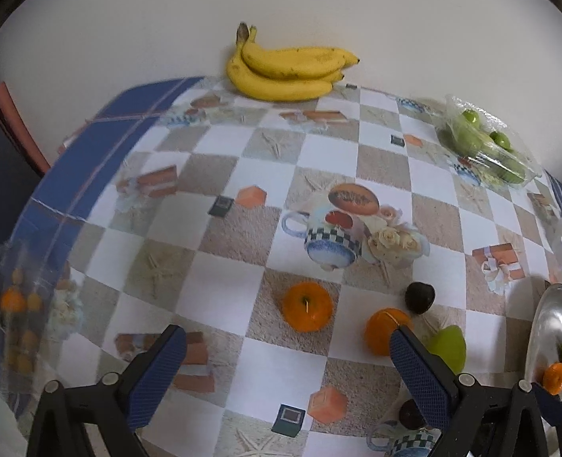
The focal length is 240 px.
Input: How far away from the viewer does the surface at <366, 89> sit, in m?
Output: 0.377 m
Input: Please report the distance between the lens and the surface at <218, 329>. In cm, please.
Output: 17.7 cm
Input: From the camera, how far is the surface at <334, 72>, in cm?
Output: 33.2 cm
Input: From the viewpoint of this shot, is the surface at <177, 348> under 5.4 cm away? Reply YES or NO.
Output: NO
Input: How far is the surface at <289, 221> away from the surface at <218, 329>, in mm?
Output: 115 mm
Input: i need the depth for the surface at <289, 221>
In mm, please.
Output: 226 mm
